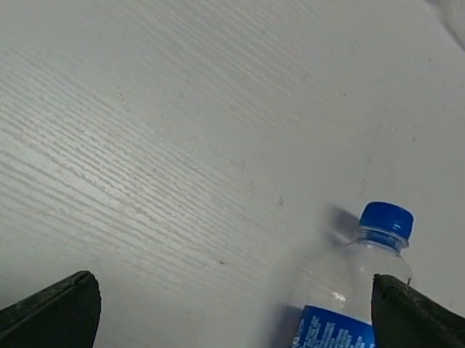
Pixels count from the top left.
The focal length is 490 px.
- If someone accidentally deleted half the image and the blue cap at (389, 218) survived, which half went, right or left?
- left
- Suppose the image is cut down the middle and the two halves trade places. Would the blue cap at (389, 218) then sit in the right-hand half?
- no
